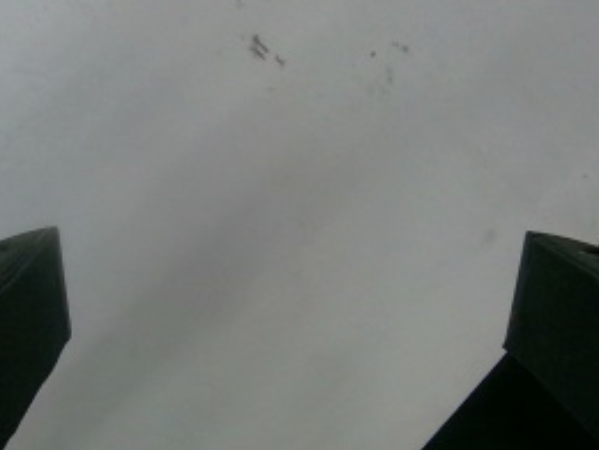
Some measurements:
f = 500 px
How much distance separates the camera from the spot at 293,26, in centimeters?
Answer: ~20.0 cm
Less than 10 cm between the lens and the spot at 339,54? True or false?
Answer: False
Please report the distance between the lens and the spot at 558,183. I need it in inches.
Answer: ~9.0 in
